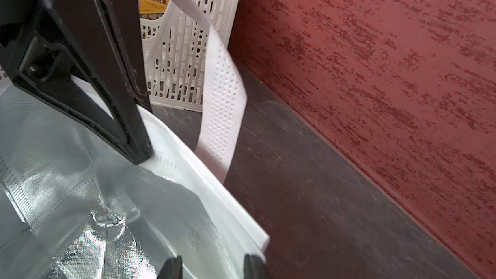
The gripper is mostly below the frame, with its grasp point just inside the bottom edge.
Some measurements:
Query: What left-right shift would put the TCP in line with the white strip located at 223,85?
Result: Right: 0.6 cm
Query: Depth reading at the white strip located at 223,85?
Result: 14.0 cm
